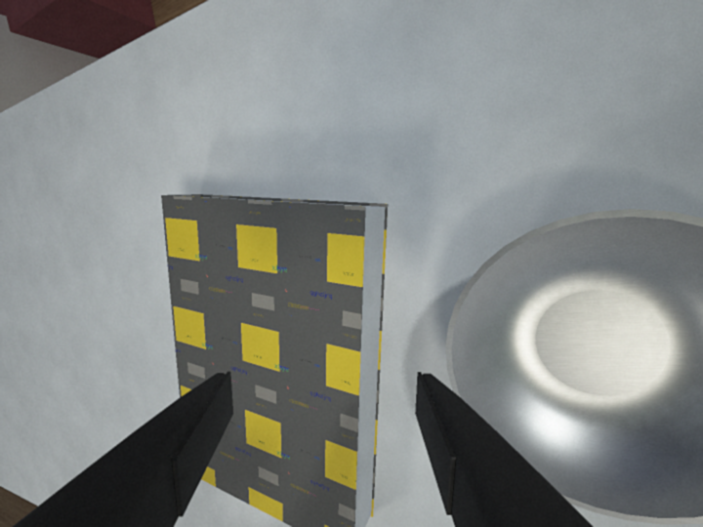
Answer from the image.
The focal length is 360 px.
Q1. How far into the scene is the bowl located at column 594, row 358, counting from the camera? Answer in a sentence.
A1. The distance between the camera and the bowl located at column 594, row 358 comes out to 186 millimeters.

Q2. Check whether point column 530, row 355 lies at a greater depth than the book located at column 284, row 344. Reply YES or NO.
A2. NO

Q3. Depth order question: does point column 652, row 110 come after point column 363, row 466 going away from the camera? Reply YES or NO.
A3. NO

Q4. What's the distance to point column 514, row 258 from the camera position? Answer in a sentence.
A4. Point column 514, row 258 lies at roughly 172 millimeters from the camera.

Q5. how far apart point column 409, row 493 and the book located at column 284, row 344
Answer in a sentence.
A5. The direct distance between point column 409, row 493 and the book located at column 284, row 344 works out to 143 millimeters.

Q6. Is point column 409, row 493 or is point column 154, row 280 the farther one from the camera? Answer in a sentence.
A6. Between point column 154, row 280 and point column 409, row 493, the one that lies farther from the camera is point column 154, row 280.

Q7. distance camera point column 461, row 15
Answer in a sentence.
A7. The distance from the camera to point column 461, row 15 is 186 millimeters.

